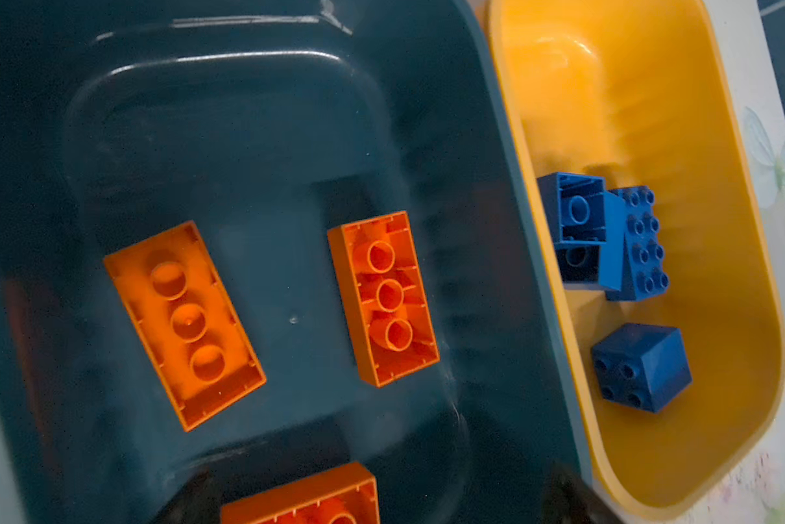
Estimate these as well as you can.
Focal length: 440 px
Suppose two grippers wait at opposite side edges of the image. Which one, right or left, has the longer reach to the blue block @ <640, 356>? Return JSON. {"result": "left"}
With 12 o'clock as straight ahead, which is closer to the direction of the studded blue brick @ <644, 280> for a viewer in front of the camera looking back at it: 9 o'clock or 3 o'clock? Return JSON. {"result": "9 o'clock"}
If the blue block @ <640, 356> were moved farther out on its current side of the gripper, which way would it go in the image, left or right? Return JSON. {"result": "right"}
